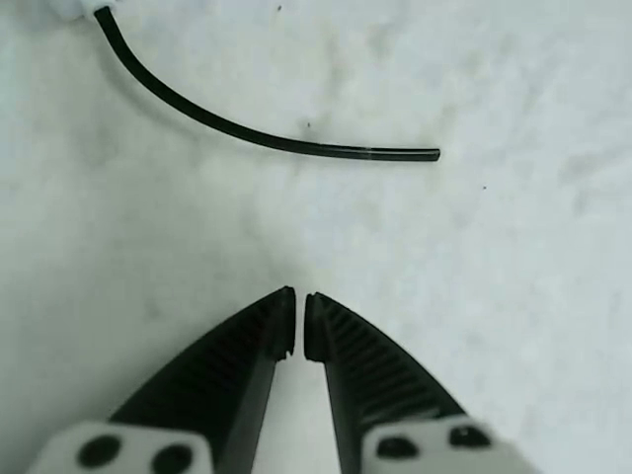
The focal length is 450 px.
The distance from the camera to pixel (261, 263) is 5.6 inches.
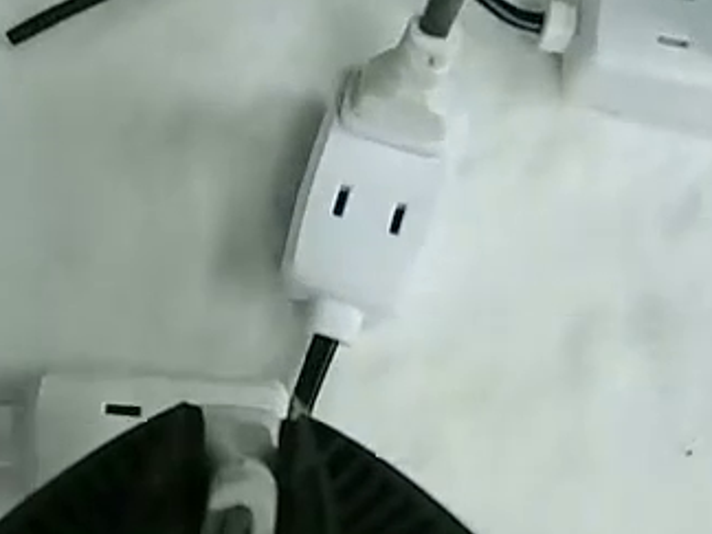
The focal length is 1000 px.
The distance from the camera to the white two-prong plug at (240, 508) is 4.8 inches.
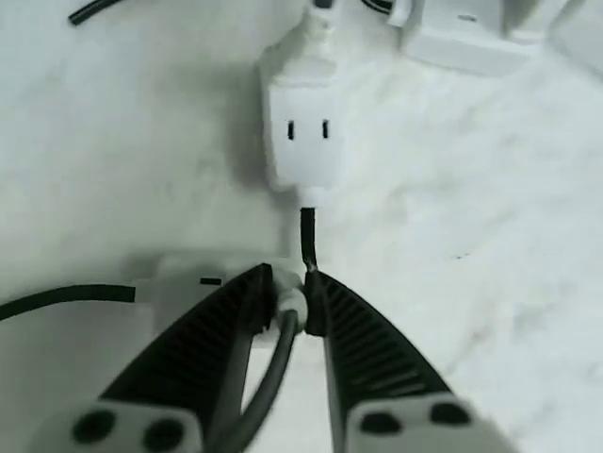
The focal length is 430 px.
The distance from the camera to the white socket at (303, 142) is 6.0 inches.
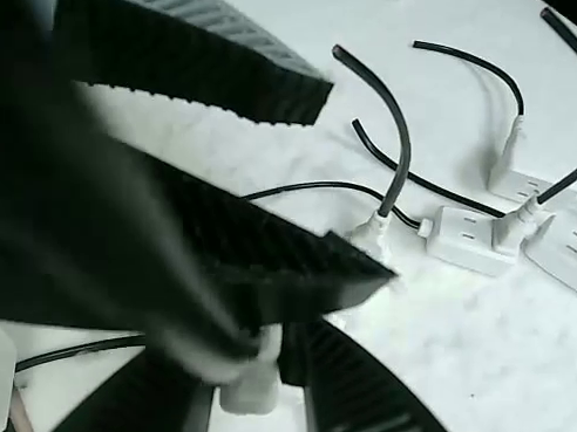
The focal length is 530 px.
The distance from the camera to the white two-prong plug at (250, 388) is 5.0 inches.
